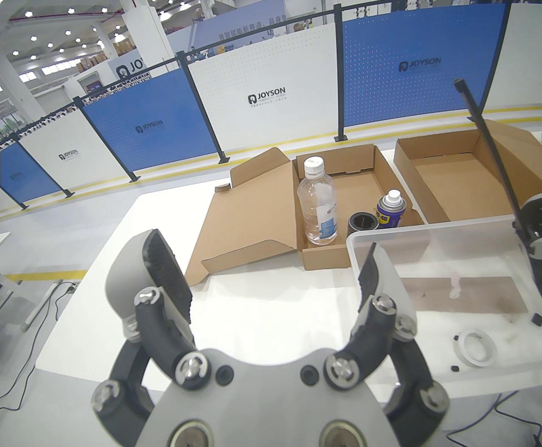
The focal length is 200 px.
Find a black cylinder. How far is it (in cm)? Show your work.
Position in the image: (362, 224)
Edges: (348, 225), (377, 218)
Size in the image = sqrt((377 - 348)^2 + (225 - 218)^2) = 30 px
Real size: about 5.3 cm
Distance = focal length * real size / size in the image = 200 * 5.3 / 30 = 35.3 cm
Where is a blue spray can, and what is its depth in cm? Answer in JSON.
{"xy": [391, 209], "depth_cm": 33.1}
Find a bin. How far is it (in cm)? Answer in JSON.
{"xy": [360, 241], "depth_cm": 30.9}
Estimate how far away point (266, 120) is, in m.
2.338
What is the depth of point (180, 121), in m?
2.396
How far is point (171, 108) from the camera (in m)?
2.298
